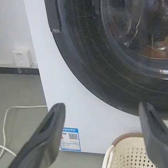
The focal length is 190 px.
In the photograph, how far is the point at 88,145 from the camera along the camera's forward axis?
595 millimetres

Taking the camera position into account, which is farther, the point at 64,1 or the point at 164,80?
the point at 164,80

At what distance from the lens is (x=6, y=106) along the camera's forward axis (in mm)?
951

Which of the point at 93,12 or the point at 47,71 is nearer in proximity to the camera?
the point at 93,12

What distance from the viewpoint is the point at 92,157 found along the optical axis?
0.633 meters

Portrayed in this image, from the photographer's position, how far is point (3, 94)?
1053mm

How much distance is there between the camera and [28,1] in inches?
15.46

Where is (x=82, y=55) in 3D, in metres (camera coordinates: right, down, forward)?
(-0.003, -0.059, 0.397)

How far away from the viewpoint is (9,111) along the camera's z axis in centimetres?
91.6

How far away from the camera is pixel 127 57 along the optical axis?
17.02 inches

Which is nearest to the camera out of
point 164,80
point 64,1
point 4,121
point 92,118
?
point 64,1

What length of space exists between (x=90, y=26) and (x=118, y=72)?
0.114 meters

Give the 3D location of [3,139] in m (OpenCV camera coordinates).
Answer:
(-0.320, 0.223, 0.759)

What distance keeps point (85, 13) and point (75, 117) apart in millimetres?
291

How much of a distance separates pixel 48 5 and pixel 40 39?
9.3cm

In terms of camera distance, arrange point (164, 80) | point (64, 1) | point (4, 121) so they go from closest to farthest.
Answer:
point (64, 1)
point (164, 80)
point (4, 121)

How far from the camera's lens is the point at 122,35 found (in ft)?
1.363

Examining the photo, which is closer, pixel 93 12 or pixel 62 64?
pixel 93 12

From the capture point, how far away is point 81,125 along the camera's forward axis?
1.815 ft

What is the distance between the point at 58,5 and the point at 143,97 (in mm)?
258

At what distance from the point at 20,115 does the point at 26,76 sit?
38.0 centimetres

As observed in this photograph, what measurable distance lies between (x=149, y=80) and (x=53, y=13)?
245 millimetres

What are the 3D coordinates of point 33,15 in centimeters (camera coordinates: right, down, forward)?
(-10.4, -14.1, 40.6)
